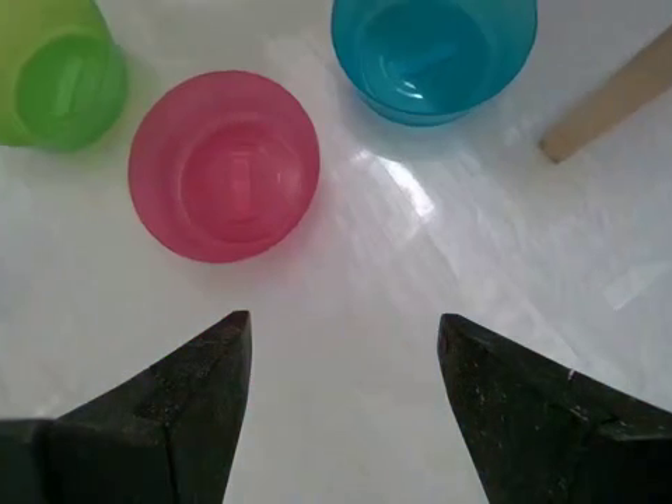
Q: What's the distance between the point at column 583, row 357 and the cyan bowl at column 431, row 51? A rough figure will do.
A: 23 centimeters.
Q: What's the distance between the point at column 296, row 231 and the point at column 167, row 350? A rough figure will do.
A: 13 centimeters.
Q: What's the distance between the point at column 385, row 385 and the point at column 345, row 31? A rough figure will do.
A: 24 centimeters.
